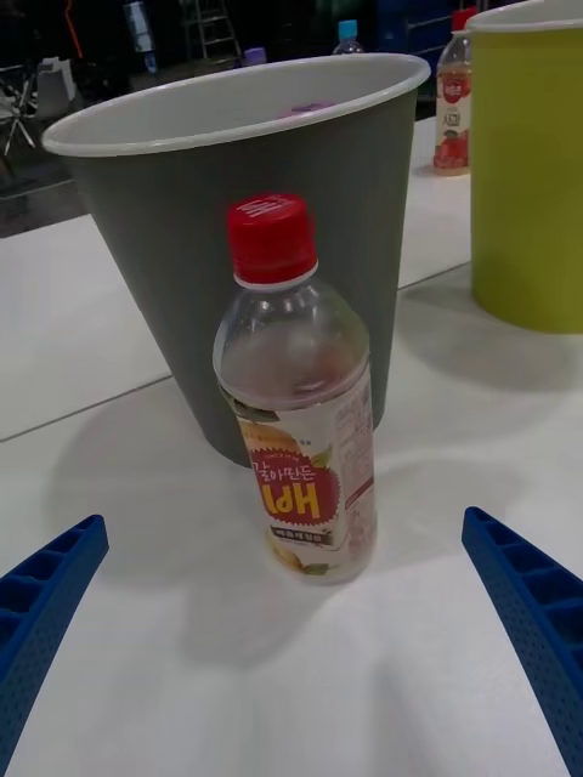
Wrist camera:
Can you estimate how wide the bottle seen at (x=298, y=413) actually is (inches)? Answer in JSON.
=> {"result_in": 2.5}
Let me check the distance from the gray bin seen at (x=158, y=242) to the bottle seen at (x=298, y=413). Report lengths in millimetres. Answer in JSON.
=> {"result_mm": 111}
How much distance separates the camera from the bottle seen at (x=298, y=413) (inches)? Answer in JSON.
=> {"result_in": 7.4}
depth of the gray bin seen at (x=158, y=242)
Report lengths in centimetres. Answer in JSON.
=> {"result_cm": 22.8}
